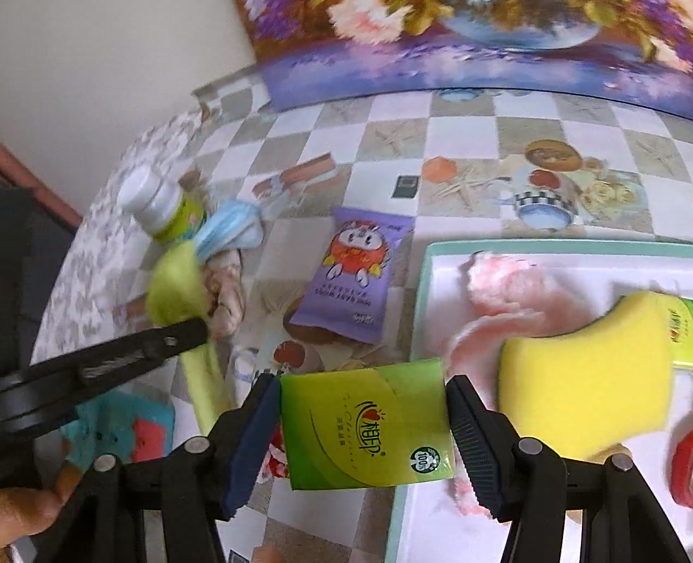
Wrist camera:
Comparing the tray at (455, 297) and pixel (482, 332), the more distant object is the tray at (455, 297).
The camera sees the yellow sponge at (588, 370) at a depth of 0.112 meters.
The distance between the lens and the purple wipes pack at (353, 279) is 0.232 meters.
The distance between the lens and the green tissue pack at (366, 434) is 0.110 meters.
